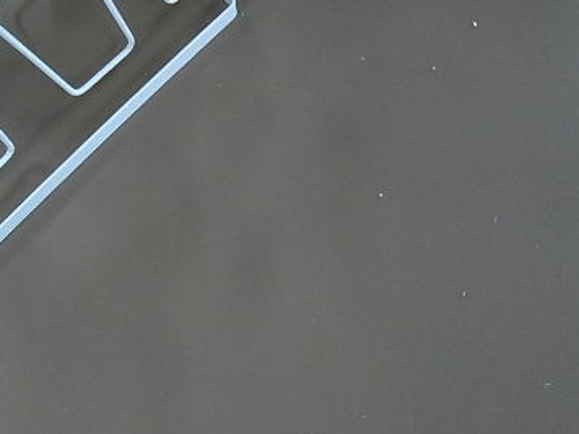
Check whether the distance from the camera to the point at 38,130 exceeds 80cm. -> No
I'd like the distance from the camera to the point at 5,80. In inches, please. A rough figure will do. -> It's about 16in away.
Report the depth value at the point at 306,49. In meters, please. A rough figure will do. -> I'd say 0.42m.
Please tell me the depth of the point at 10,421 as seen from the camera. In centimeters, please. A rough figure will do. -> 38cm from the camera.
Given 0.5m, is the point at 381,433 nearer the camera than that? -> Yes
